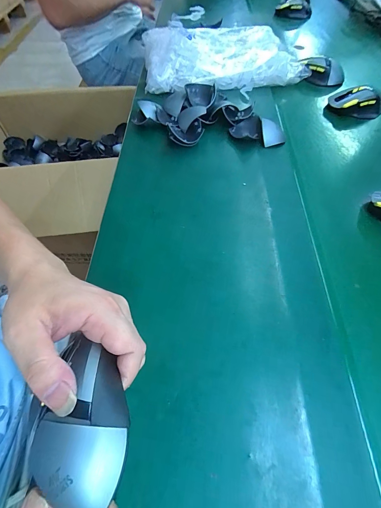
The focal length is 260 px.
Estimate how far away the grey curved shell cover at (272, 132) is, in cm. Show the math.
Opposite edges: (267, 118), (267, 148)
Physical span ≈ 5.2 cm
Apparent span = 148 - 118 = 30 px
Distance = focal length × physical span / apparent span = 260 × 5.2 / 30 = 45.1 cm
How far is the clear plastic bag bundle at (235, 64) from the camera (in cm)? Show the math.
Opposite edges: (146, 78), (309, 70)
Physical span ≈ 37.4 cm
Apparent span = √((309 - 146)² + (78 - 70)²) = 163 px
Distance = focal length × physical span / apparent span = 260 × 37.4 / 163 = 59.7 cm
